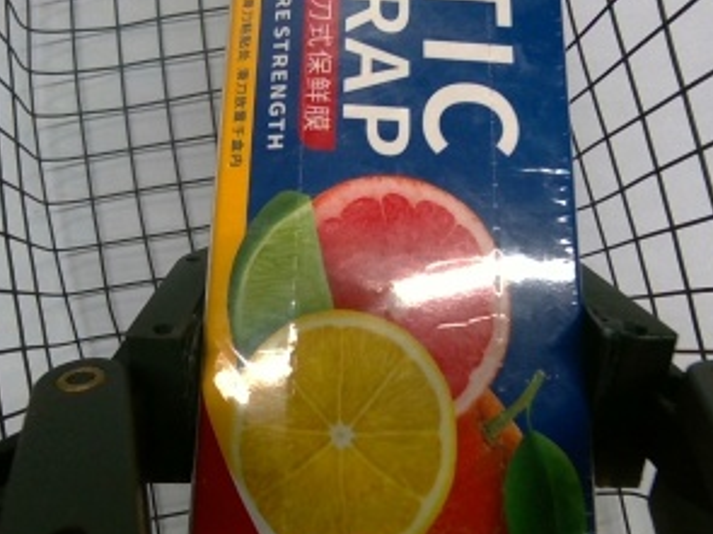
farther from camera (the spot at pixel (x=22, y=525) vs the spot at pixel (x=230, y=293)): The spot at pixel (x=230, y=293)
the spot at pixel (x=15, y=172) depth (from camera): 16 cm
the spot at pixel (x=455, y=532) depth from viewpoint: 7 cm
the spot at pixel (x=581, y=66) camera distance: 17 cm
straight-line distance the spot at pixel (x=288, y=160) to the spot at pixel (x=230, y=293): 2 cm
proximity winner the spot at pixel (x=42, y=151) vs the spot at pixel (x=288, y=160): The spot at pixel (x=288, y=160)
